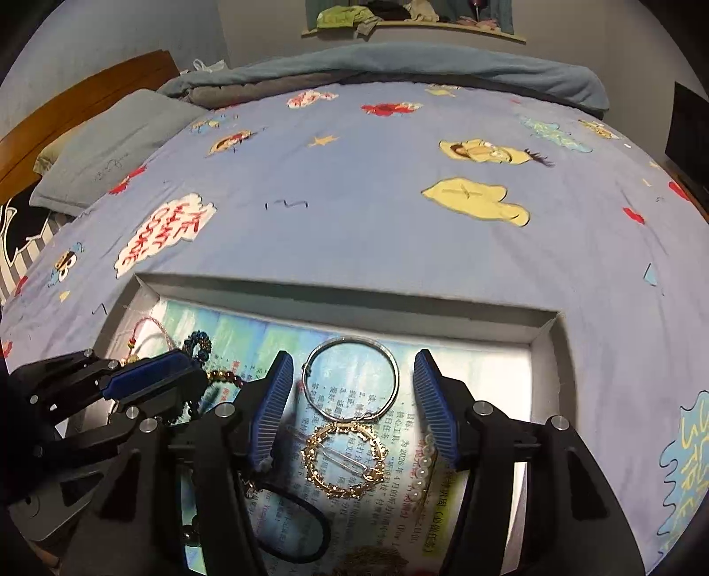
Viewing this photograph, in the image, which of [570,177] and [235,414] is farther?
[570,177]

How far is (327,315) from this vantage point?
5.88 inches

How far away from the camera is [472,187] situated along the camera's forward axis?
0.775ft

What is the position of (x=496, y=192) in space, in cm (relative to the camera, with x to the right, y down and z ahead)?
(14.2, -9.6, 22.7)

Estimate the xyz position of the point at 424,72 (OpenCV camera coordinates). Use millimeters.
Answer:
(241, -716, 661)

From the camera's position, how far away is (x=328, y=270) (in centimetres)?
19.1

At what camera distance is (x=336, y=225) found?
224 millimetres

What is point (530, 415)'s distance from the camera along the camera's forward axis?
102mm

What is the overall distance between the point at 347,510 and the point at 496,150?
40.1 cm

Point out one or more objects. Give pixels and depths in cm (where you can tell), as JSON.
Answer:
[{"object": "silver bangle", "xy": [350, 378]}, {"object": "pearl clip", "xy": [421, 465], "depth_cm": 10.2}, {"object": "blue patterned bedspread", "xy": [377, 200], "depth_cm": 24.0}, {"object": "black hair tie", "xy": [293, 527]}, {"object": "shallow grey box", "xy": [337, 296], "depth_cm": 13.7}, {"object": "gold ring-shaped hair clip", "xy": [344, 459]}]

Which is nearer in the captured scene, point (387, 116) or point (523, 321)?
point (523, 321)

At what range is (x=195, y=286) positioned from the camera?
172 mm

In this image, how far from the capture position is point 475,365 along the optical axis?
0.415 feet

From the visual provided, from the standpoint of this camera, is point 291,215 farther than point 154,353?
Yes

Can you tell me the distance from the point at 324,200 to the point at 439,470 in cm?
23.9

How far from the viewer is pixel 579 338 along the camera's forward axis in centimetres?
12.1

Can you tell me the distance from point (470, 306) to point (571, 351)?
5.3 cm

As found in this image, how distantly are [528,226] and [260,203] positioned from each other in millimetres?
265
